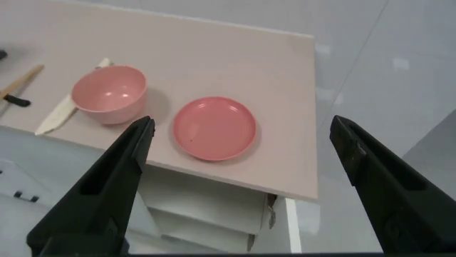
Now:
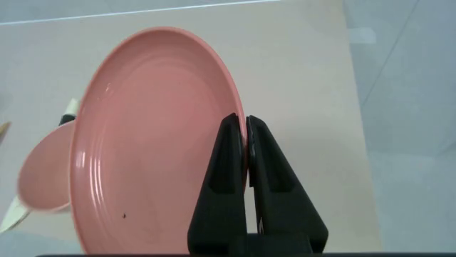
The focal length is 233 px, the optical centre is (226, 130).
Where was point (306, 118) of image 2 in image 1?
[279, 95]
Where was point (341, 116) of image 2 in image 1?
[302, 97]
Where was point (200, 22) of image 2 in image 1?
[210, 27]
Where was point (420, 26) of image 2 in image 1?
[361, 65]
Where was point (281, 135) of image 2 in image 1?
[261, 102]
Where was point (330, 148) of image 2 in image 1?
[292, 113]
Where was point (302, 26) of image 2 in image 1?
[283, 43]
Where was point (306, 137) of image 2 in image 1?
[277, 105]
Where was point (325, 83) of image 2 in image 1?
[294, 78]
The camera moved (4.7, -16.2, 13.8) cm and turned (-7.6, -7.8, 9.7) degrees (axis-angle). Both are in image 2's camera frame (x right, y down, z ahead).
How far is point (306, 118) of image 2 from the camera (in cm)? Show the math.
Match in image 1: (279, 95)
Lens distortion: small
Without the rotation = (279, 95) rotated by (7.6, 7.8, -9.7) degrees = (306, 49)
Parallax in y = 49 - 118 = -69 px
Pixels from centre = 49 - 130 = -81 px
Depth = (focal length · move down - pixels from centre · move ahead) / parallax = (233 · (-16.2) - (-81) · 13.8) / (-69) = (-3774.6 - (-1117.8)) / (-69) = -2656.8 / (-69) = 38.5 cm
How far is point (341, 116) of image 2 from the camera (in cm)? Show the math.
Match in image 1: (302, 97)
Lens distortion: small
Without the rotation = (302, 97) rotated by (7.6, 7.8, -9.7) degrees = (332, 45)
Parallax in y = 45 - 116 = -71 px
Pixels from centre = 45 - 130 = -85 px
Depth = (focal length · move down - pixels from centre · move ahead) / parallax = (233 · (-16.2) - (-85) · 13.8) / (-71) = (-3774.6 - (-1173)) / (-71) = -2601.6 / (-71) = 36.6 cm
